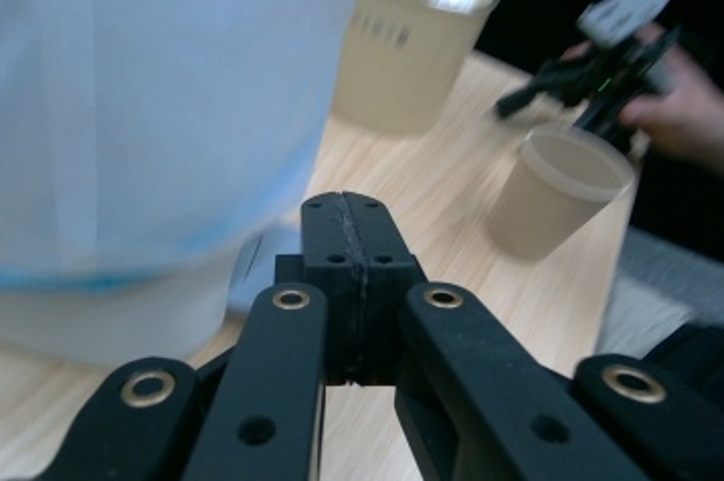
range to the cup seen at (543, 186) (cm)	29.7
width of the cup seen at (543, 186) (cm)	6.8
